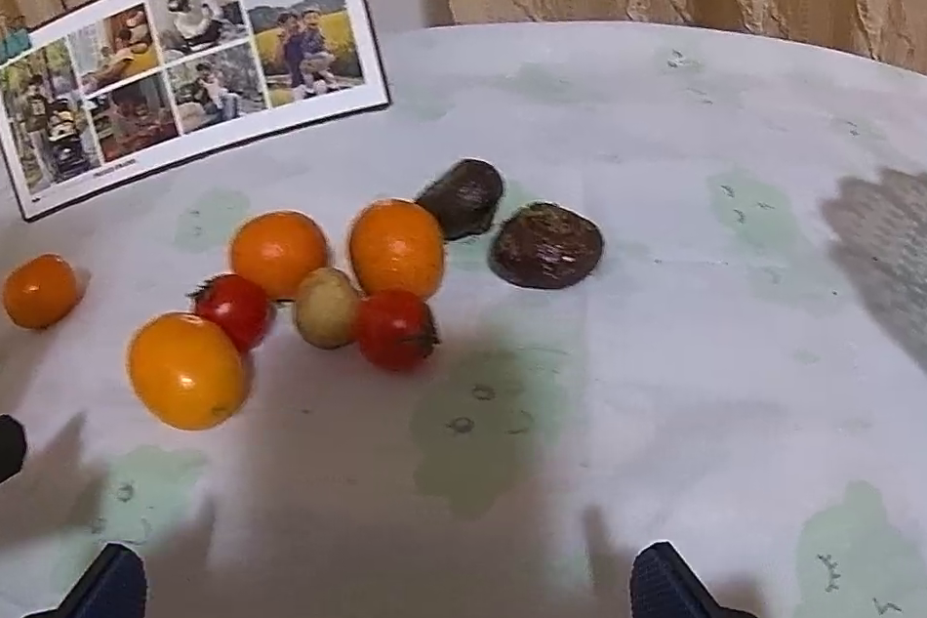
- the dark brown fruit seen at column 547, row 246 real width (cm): 4
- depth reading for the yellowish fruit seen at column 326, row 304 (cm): 20
